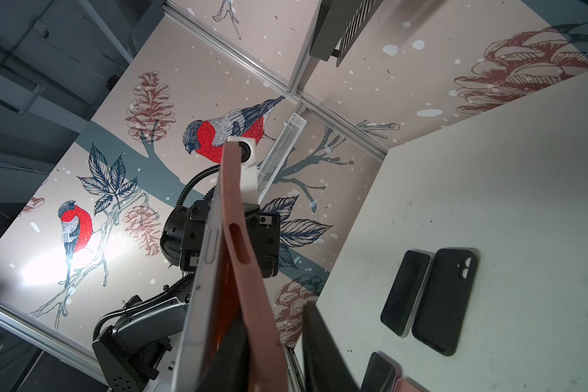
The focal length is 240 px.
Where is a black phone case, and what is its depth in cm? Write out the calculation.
Position in the image: (436, 329)
Opposite edges: (423, 294), (466, 305)
Size in pixels = √((466 − 423)² + (305 − 294)²) = 44 px
Physical size ≈ 6.7 cm
Distance from the camera = focal length × physical size / size in pixels = 240 × 6.7 / 44 = 36.5 cm
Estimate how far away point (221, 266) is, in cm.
9.5
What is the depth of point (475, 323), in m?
0.33
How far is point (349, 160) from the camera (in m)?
0.91
